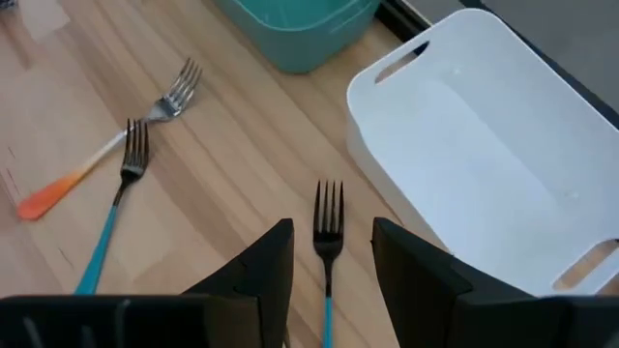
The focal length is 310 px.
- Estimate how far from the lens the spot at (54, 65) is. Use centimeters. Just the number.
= 31.4
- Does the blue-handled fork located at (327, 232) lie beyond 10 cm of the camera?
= Yes.
